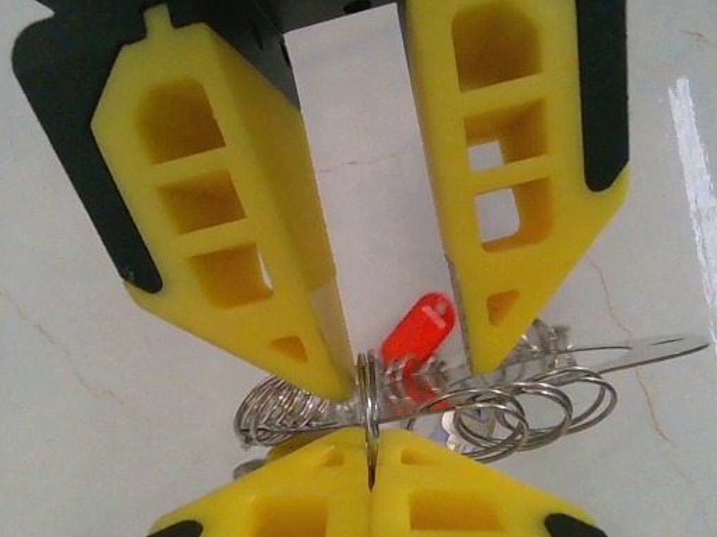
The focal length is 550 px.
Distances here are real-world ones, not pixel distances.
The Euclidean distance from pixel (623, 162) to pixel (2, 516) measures 38 cm.
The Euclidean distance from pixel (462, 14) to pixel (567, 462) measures 23 cm.
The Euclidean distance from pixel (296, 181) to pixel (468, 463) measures 6 cm.
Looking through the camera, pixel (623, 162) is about 7 cm away.
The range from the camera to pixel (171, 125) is 8 cm.
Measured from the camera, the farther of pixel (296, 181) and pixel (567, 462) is pixel (567, 462).
